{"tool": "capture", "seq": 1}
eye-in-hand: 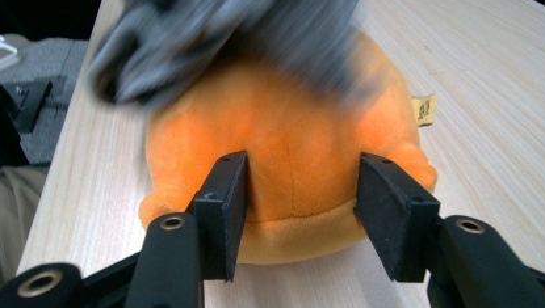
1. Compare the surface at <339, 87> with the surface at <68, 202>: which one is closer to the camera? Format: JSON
{"answer": "surface at <339, 87>"}
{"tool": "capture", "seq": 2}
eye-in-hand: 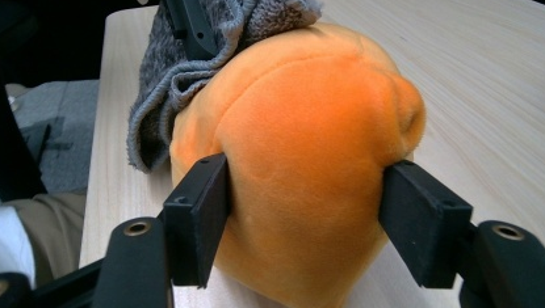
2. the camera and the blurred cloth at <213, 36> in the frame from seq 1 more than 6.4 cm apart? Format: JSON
{"answer": true}
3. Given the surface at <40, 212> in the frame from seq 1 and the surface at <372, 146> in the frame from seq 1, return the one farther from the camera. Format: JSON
{"answer": "surface at <40, 212> in the frame from seq 1"}
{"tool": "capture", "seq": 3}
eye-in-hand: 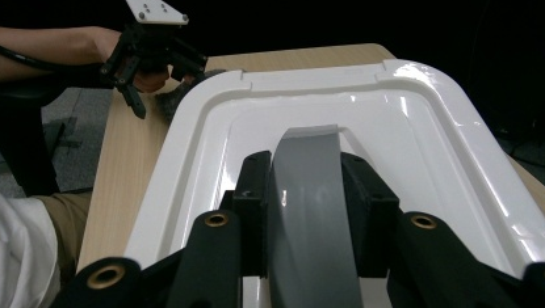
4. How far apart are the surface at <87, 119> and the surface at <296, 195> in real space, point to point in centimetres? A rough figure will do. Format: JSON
{"answer_cm": 170}
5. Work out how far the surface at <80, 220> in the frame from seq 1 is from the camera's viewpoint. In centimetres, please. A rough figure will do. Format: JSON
{"answer_cm": 16}
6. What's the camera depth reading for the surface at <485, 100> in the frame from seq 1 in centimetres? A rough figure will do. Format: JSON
{"answer_cm": 26}
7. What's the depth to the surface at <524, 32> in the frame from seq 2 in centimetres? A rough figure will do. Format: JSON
{"answer_cm": 35}
